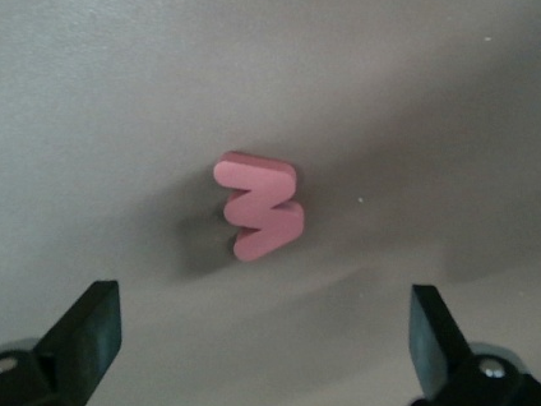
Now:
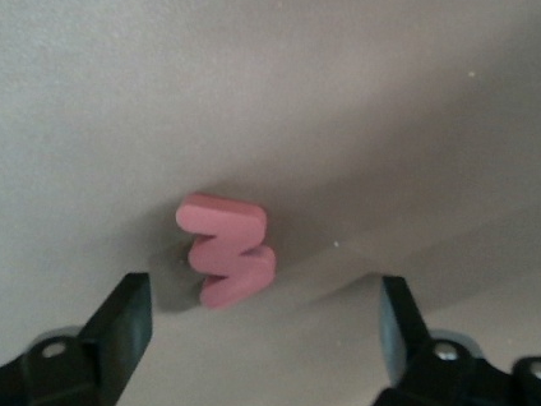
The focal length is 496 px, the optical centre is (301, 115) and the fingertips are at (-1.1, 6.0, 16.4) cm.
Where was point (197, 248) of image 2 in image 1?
[232, 202]
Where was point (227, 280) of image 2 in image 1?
[260, 232]
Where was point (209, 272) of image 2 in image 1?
[243, 225]
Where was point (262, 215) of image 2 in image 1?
[292, 171]
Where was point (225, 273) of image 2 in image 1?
[257, 226]
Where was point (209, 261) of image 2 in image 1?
[243, 214]
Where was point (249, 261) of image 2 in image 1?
[281, 214]
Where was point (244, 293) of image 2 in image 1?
[275, 244]
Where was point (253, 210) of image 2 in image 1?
[284, 166]
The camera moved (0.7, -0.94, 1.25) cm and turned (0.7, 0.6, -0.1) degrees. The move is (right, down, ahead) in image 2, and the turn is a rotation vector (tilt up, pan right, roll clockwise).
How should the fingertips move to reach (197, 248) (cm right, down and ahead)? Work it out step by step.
Match in image 1: (232, 202)
Lens distortion: small
Corrected for the turn = (232, 202) rotated by (-0.7, -0.6, 0.1) degrees = (226, 208)
Shift in y = 208 - 248 = -40 px
Pixels from centre = 208 - 115 = 93 px
Depth = (focal length * move down - pixels from centre * move ahead) / shift = (496 * (-0.94) - 93 * 1.25) / (-40) = (-466.24 - 116.25) / (-40) = -582.49 / (-40) = 14.6 cm
Right of the camera = (x - centre x) * depth / focal length = (197 - 301) * 14.6 / 496 = -3.1 cm
Down from the camera = (y - centre y) * depth / focal length = (248 - 115) * 14.6 / 496 = 3.9 cm
From the fingertips = (right, down, depth) - fingertips = (-3.1, 3.9, 14.6) - (-1.1, 6.0, 16.4) = (-2.0, -2.1, -1.8) cm
Is that point where the fingertips would close? no
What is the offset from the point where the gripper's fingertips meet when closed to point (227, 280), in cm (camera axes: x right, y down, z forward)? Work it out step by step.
Match in image 1: (260, 232)
Lens distortion: small
Corrected for the turn = (260, 232) rotated by (-0.7, -0.6, 0.1) degrees = (254, 238)
Shift in y = 238 - 280 = -42 px
Pixels from centre = 238 - 115 = 123 px
Depth = (focal length * move down - pixels from centre * move ahead) / shift = (496 * (-0.94) - 123 * 1.25) / (-42) = (-466.24 - 153.75) / (-42) = -619.99 / (-42) = 14.8 cm
Right of the camera = (x - centre x) * depth / focal length = (227 - 301) * 14.8 / 496 = -2.2 cm
Down from the camera = (y - centre y) * depth / focal length = (280 - 115) * 14.8 / 496 = 4.9 cm
From the fingertips = (right, down, depth) - fingertips = (-2.2, 4.9, 14.8) - (-1.1, 6.0, 16.4) = (-1.1, -1.1, -1.6) cm
Is that point where the fingertips would close? maybe
